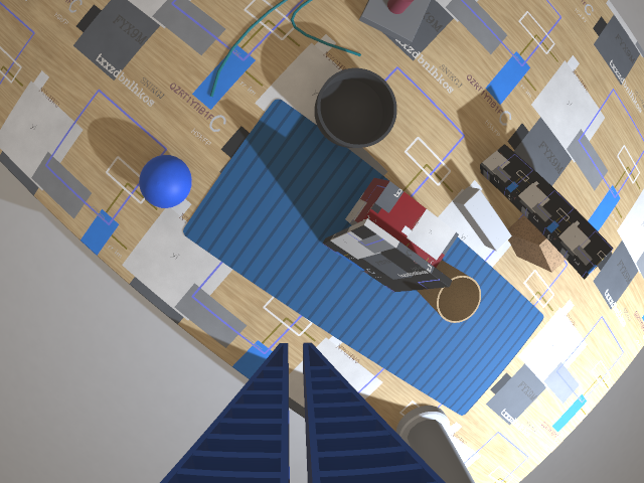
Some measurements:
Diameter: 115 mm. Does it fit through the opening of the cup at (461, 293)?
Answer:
no
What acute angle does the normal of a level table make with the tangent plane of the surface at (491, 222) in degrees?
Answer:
90
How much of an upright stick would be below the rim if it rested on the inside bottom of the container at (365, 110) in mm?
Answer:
48
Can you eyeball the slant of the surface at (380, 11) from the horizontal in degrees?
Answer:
0
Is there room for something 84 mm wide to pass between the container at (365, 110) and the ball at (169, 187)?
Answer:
yes
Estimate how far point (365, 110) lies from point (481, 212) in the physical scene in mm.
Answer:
206
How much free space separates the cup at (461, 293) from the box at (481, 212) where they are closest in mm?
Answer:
62
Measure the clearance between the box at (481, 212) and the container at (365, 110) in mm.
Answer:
141
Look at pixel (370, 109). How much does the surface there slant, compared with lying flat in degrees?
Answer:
0
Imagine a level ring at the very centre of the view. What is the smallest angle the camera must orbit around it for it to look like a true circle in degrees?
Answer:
13
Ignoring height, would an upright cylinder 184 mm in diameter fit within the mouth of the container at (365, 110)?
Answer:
no
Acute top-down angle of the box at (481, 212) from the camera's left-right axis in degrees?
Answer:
48
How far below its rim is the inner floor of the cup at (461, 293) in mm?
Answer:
92
